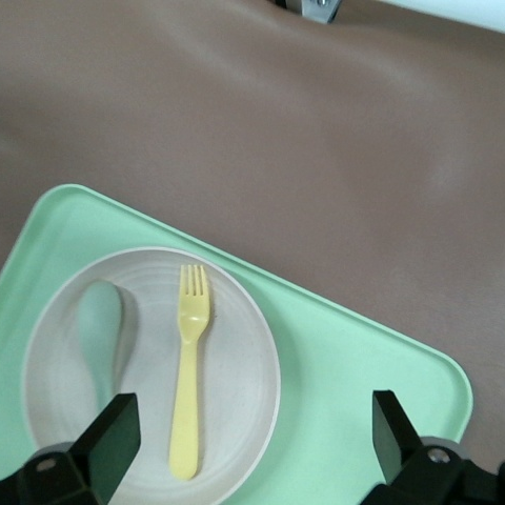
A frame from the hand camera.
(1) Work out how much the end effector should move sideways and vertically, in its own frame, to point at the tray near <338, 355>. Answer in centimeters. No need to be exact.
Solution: Go 5cm right and 3cm down.
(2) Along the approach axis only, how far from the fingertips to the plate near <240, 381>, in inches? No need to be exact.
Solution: Still 6in.
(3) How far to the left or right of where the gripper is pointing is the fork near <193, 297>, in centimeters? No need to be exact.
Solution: 6cm left, more or less.
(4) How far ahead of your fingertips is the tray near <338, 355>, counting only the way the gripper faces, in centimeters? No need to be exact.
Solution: Around 14cm forward.
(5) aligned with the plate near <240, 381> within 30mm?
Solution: No
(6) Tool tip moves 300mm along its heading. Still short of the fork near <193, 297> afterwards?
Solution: No
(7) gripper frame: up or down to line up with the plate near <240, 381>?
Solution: Shift down.
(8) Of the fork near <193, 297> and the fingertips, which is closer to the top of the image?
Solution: The fork near <193, 297> is closer to the top edge than the fingertips.
